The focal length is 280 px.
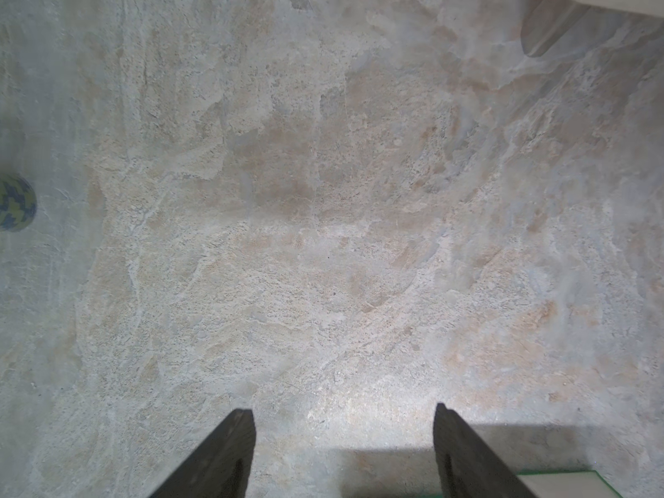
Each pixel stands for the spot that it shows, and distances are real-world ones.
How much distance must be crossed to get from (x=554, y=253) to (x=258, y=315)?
0.718 feet

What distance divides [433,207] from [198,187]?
0.557ft

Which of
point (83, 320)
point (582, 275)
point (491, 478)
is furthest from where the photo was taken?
point (83, 320)

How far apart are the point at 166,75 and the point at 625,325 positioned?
368 millimetres

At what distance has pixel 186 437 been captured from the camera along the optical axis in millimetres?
216

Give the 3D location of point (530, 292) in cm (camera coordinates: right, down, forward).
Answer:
(14.5, 3.0, 19.3)

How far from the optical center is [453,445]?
0.073m

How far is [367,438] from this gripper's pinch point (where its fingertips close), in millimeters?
141

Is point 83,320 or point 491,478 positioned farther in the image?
point 83,320

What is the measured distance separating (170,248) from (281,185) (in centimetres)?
9.3

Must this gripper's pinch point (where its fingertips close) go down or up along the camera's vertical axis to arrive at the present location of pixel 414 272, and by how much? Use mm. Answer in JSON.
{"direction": "up", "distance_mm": 38}

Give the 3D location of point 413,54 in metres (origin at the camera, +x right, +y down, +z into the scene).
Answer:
(0.057, -0.124, 0.193)

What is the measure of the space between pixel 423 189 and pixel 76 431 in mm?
317

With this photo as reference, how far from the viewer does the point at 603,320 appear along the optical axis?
190 mm

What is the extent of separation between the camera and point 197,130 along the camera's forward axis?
206 millimetres

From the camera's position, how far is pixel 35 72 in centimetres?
21.2

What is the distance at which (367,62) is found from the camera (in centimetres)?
19.6

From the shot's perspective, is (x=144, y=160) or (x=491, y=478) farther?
(x=144, y=160)

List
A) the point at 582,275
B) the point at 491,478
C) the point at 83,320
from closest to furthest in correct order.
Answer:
1. the point at 491,478
2. the point at 582,275
3. the point at 83,320

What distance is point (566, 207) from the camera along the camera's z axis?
7.45 inches

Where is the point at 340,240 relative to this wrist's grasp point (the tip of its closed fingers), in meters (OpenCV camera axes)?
(0.002, -0.059, 0.109)

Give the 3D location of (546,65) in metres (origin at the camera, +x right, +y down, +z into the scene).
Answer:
(0.146, -0.116, 0.186)

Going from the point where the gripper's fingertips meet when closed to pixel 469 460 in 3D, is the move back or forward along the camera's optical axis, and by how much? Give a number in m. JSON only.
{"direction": "back", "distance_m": 0.029}

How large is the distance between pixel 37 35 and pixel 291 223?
21.4cm

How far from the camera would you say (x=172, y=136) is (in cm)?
20.7

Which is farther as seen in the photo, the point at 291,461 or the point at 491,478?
the point at 291,461

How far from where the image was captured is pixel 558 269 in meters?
0.191
